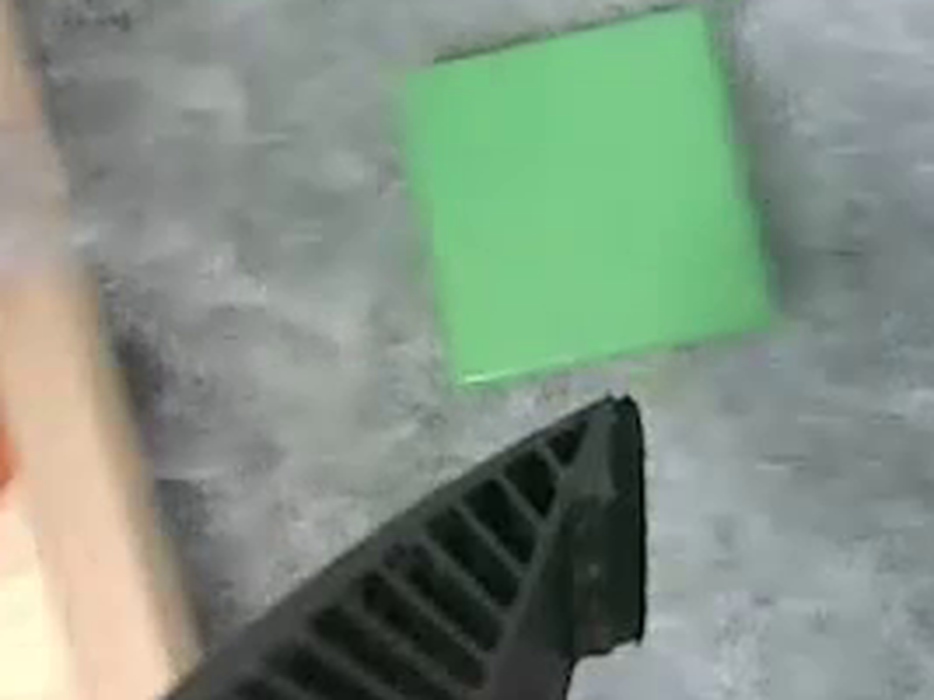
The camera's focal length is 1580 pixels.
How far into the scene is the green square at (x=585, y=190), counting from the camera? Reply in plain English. The depth is 17.7 cm.
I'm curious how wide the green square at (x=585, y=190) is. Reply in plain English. Somewhere near 3.8 cm.
